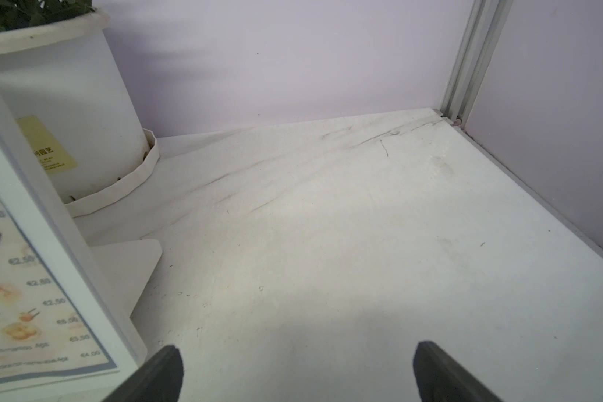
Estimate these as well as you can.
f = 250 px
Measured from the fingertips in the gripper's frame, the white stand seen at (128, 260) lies 5.6 inches to the left, 1.5 inches down and 4.3 inches forward.
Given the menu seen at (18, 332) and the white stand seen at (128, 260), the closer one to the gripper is the menu.
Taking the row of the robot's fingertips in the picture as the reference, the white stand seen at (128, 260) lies above it.
